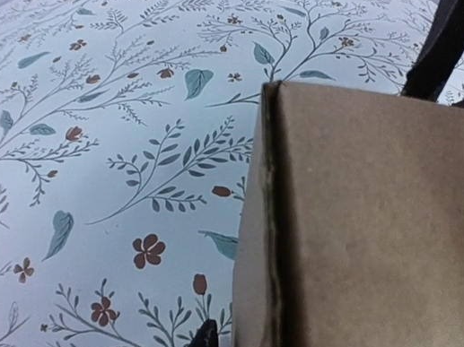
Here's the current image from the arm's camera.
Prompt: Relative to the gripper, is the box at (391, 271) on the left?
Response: No.

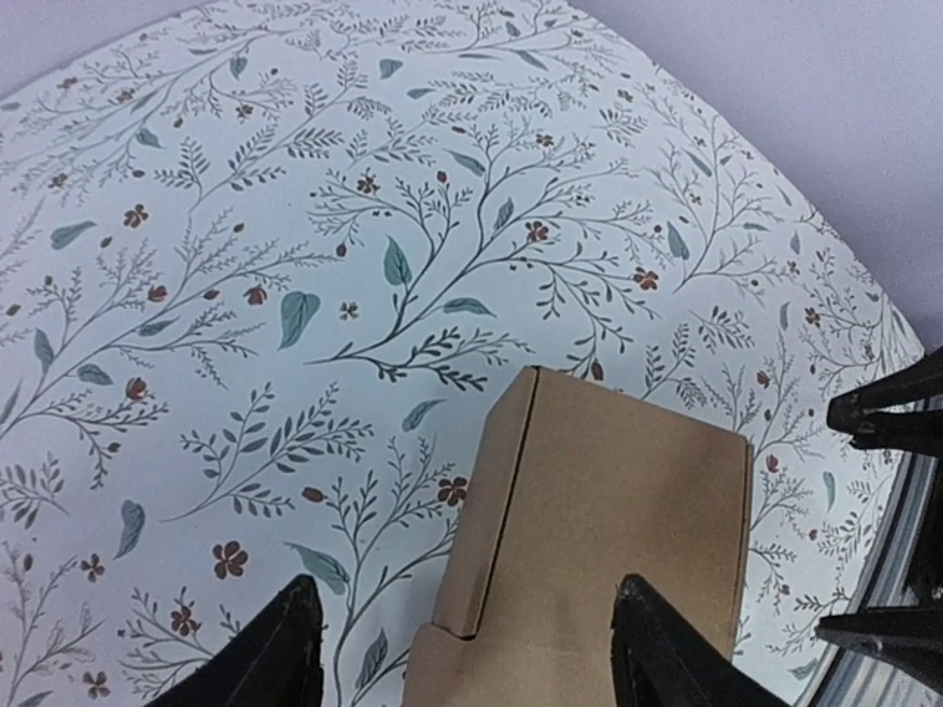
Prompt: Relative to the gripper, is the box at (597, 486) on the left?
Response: No.

